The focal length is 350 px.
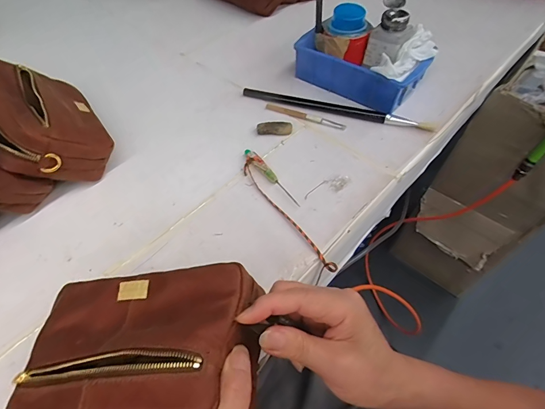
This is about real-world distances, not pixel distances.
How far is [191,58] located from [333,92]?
298 mm

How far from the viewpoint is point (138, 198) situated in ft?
1.49

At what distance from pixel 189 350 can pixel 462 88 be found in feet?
2.23

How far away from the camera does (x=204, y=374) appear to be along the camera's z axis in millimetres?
219

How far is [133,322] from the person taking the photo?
262 millimetres

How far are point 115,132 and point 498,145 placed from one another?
0.78 metres

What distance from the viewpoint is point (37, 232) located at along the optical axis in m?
0.41

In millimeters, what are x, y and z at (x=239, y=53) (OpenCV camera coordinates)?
(-66, -298, 674)

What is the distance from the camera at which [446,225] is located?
96.6cm

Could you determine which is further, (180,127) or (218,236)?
(180,127)

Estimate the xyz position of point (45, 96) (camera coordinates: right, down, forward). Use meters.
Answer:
(-0.286, -0.135, 0.419)

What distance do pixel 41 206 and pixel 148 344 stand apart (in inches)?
12.37

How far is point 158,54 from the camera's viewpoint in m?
0.69

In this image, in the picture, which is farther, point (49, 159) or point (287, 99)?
point (287, 99)

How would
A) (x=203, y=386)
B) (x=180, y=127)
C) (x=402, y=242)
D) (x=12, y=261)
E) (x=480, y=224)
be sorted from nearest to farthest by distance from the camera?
(x=203, y=386)
(x=12, y=261)
(x=180, y=127)
(x=480, y=224)
(x=402, y=242)

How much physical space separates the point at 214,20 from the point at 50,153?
0.53m

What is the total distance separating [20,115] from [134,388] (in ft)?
1.11

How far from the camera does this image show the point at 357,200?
17.95 inches

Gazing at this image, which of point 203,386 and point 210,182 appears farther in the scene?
point 210,182

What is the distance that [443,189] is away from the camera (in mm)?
961

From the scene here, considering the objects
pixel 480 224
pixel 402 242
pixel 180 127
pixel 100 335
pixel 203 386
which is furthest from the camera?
pixel 402 242

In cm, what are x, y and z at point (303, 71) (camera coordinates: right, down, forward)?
(5.3, -23.2, 60.1)

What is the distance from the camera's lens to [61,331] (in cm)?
27.5
